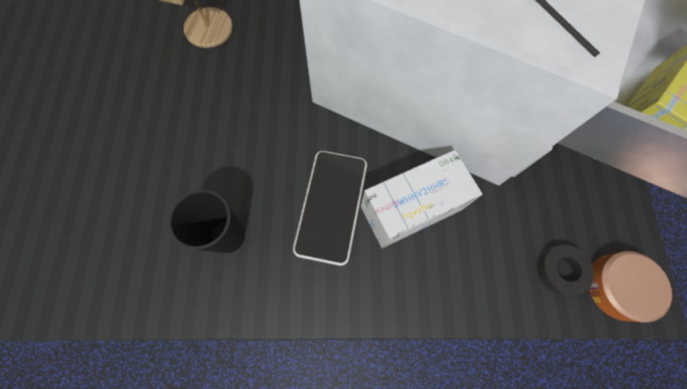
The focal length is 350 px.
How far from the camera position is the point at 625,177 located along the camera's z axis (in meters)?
0.508

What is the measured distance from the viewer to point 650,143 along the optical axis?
0.336 metres

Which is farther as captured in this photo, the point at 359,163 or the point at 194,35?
the point at 194,35

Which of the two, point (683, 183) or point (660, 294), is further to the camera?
point (660, 294)

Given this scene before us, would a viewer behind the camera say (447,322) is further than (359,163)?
No

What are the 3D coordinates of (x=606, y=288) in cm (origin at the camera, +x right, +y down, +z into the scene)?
(32.4, 11.5, 42.8)

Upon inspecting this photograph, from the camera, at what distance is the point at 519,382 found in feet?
3.918

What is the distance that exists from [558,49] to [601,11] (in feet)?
0.207

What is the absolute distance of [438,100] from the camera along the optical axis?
0.396 m

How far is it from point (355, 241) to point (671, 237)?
1545 millimetres

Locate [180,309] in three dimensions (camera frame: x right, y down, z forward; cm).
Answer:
(-20.9, 14.7, 44.4)

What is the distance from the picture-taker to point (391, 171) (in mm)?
505

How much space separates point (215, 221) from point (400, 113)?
0.932 ft

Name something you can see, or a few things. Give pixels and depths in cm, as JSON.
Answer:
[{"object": "can", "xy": [630, 287], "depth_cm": 42.6}, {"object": "phone", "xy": [330, 208], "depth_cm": 47.9}, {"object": "box", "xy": [419, 198], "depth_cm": 41.5}]

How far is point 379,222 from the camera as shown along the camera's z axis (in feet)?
1.360

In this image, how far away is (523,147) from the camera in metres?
0.401

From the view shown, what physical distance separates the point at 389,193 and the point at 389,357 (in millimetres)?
986

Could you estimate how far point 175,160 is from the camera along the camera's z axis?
506 millimetres
